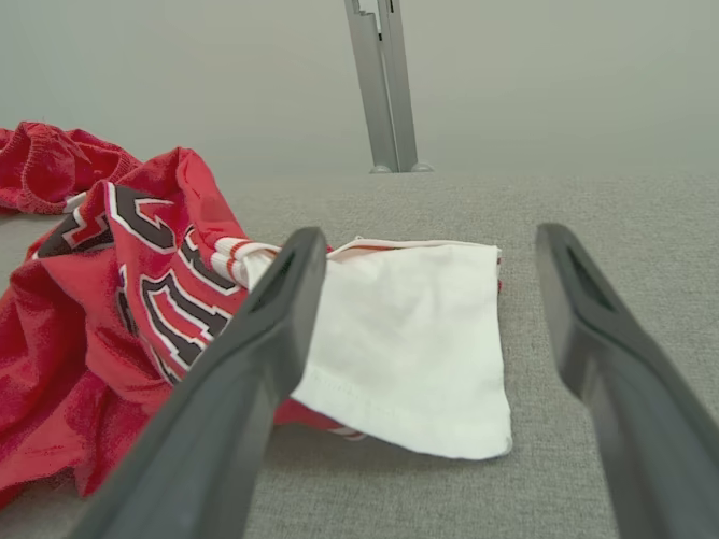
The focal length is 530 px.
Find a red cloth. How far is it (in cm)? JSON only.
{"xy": [36, 165], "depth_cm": 46.6}
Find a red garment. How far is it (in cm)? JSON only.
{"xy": [122, 299], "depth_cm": 23.2}
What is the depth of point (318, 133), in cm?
82.5
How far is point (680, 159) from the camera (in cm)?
72.8
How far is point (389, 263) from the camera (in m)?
0.258
